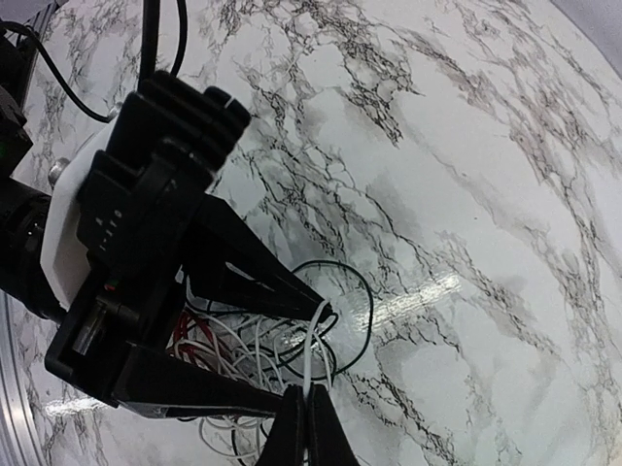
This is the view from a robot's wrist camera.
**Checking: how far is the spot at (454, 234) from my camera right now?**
213 mm.

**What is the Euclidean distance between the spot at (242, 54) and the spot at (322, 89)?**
92 mm.

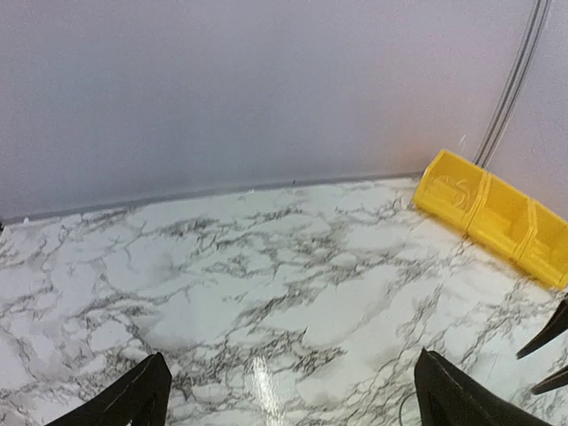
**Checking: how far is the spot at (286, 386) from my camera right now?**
295 mm.

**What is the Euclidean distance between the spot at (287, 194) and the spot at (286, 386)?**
335 mm.

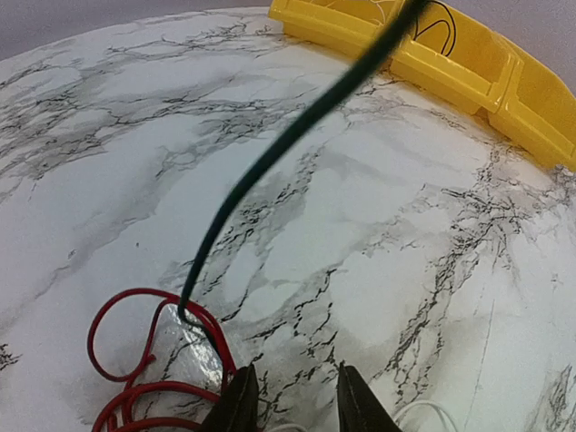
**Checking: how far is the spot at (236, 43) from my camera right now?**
259 mm.

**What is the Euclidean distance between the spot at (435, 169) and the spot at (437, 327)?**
117 mm.

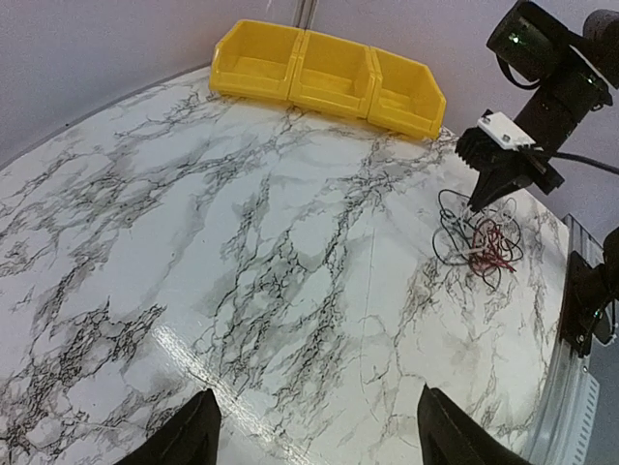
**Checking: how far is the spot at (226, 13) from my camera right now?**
487 mm.

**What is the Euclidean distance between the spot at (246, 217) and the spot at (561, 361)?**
444 mm.

